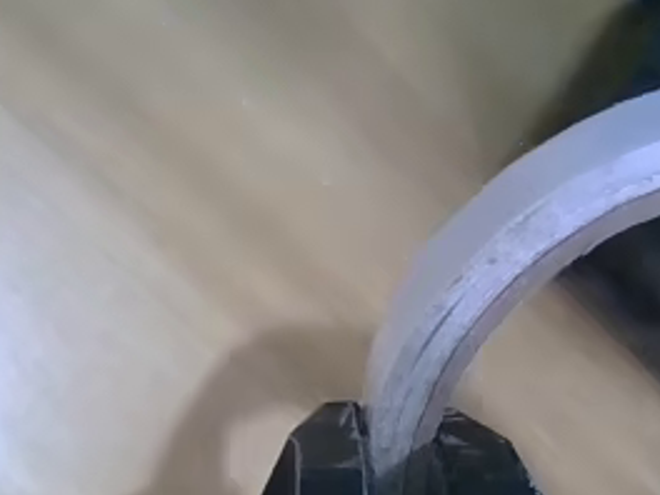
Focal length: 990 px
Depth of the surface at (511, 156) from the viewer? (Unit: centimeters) Depth: 22.8 cm.
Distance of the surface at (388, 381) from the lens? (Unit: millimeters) About 113 mm from the camera.
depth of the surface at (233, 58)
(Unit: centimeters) It's 20.0 cm away.
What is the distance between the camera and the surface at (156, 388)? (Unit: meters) Approximately 0.175 m.
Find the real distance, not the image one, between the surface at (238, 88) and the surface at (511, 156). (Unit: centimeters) Somewhere around 6.6 cm.
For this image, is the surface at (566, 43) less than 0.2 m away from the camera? no
